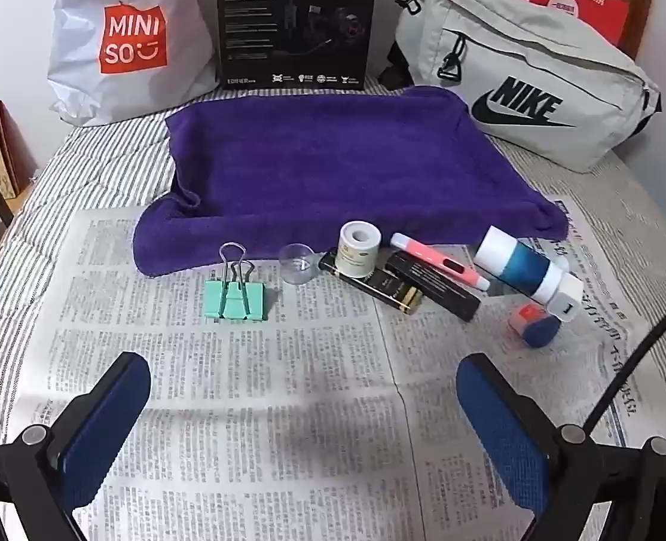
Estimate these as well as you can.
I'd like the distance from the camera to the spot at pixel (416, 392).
Roughly 23 centimetres.
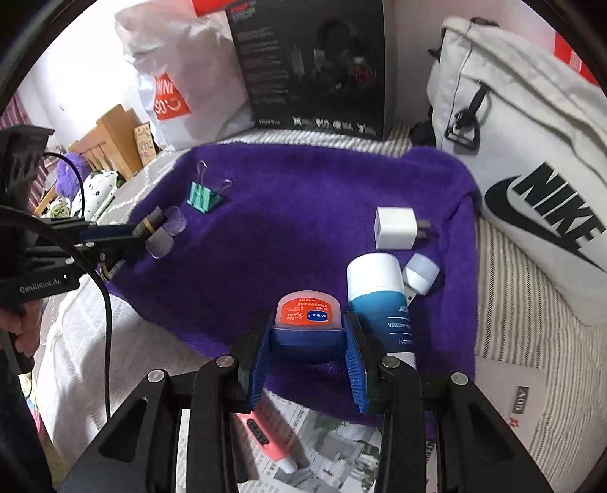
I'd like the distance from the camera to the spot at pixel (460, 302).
Roughly 12 centimetres.
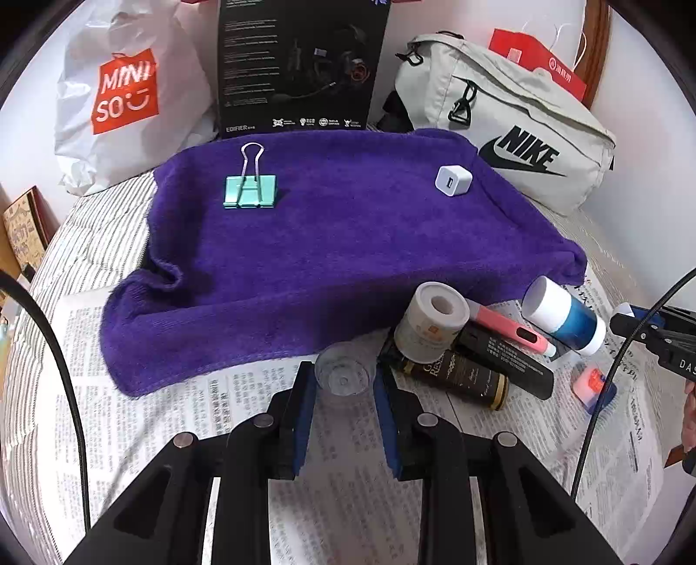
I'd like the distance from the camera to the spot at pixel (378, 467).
Roughly 11 centimetres.
